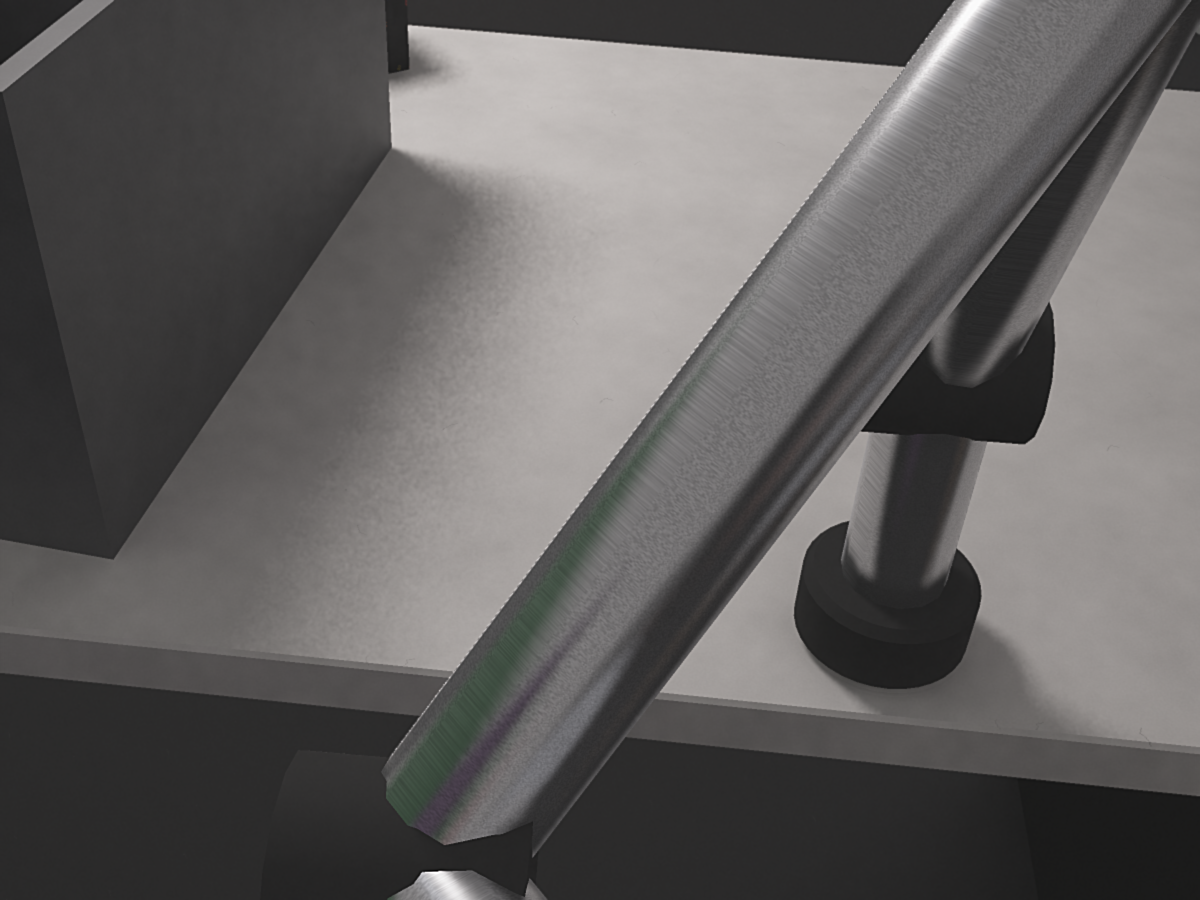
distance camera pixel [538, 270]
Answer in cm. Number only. 81.2
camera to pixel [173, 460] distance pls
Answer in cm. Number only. 66.0
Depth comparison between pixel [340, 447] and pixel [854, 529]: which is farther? pixel [340, 447]
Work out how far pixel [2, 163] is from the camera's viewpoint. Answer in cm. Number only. 49.3
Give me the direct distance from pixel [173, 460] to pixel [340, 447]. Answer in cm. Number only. 7.8
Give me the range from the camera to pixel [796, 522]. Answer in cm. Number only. 65.5
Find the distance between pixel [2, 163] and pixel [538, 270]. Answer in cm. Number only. 36.4
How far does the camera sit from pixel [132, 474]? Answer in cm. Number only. 61.9
